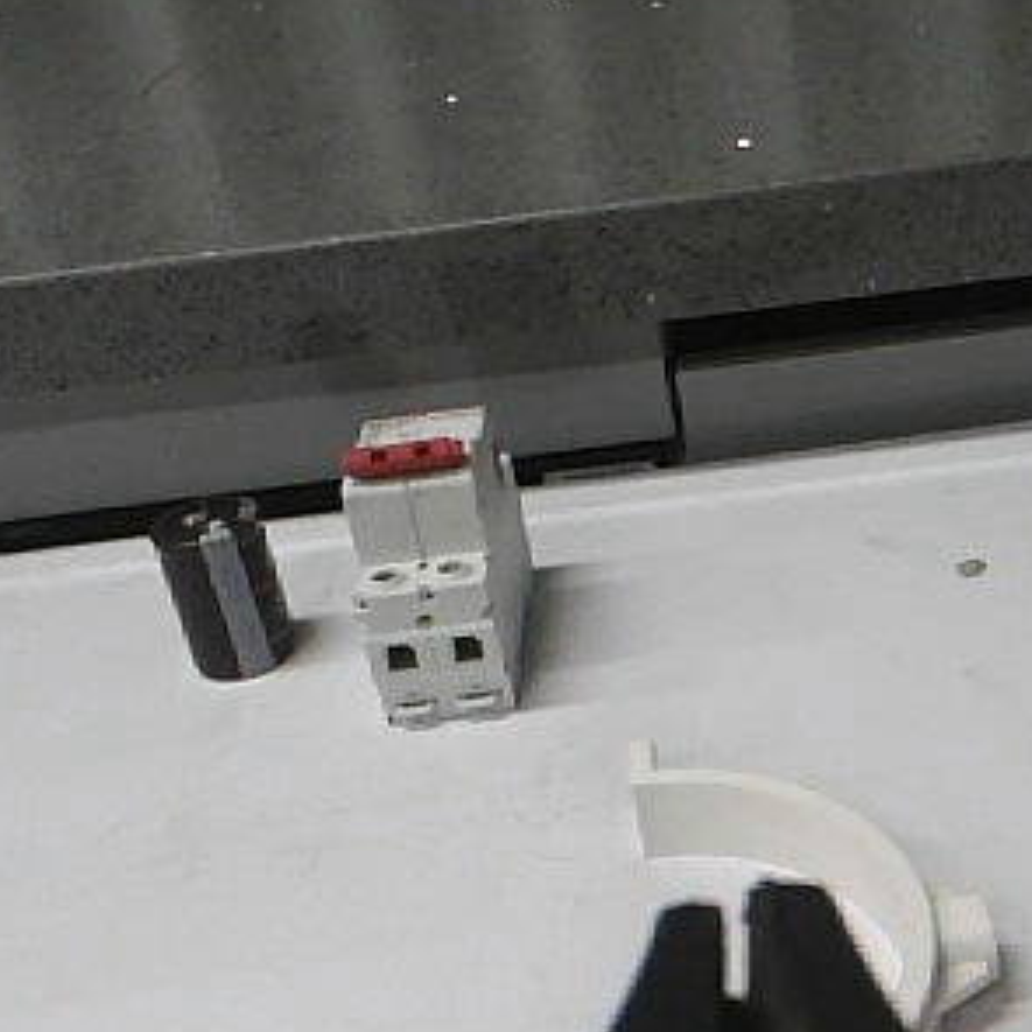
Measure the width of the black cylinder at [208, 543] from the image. Approx. 2.8 cm.
